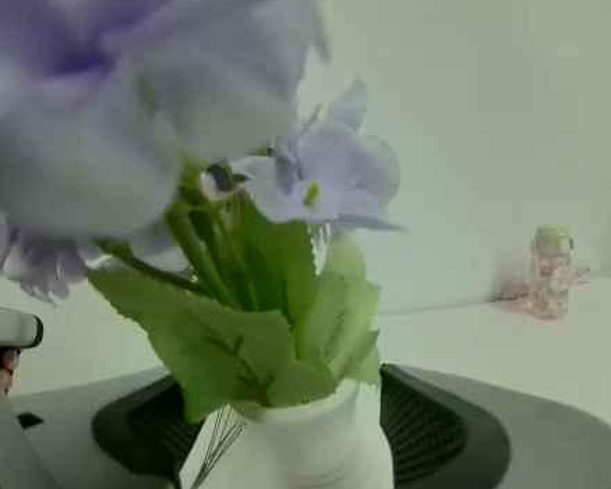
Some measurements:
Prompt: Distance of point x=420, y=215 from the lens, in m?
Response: 0.469 m

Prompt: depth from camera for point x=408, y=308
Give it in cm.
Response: 50.3 cm

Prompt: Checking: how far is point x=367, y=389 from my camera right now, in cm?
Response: 27.8 cm

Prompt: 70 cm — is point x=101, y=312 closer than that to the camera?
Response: yes

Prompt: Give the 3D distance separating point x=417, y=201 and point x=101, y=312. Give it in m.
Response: 0.751 m

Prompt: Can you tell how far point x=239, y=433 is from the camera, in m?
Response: 0.220 m

